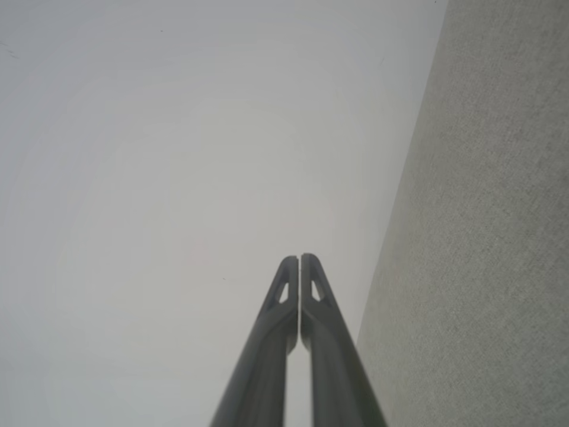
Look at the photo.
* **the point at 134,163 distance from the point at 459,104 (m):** 0.52
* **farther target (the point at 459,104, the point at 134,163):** point at 134,163
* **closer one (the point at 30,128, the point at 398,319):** point at 398,319
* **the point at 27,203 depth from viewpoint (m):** 0.57
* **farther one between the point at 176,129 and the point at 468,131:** point at 176,129
